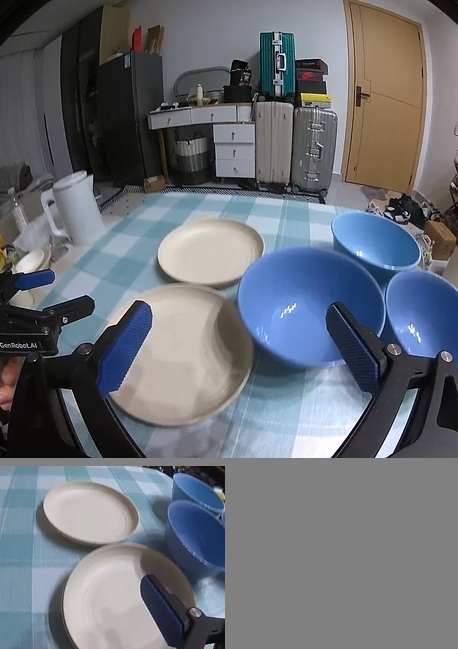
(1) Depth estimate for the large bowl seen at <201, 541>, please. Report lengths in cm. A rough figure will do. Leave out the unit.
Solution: 43
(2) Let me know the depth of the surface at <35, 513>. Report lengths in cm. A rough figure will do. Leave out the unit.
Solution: 38
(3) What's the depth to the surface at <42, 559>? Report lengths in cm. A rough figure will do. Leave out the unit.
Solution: 32
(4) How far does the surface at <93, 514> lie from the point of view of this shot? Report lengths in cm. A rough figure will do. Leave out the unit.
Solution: 43
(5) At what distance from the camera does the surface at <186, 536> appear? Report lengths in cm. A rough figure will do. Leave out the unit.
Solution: 43
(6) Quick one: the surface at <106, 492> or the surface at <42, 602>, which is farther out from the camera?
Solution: surface at <106, 492>
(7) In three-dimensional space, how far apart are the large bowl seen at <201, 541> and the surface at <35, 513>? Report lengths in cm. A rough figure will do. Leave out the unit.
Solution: 44
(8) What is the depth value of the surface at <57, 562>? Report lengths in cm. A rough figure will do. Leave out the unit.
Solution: 32
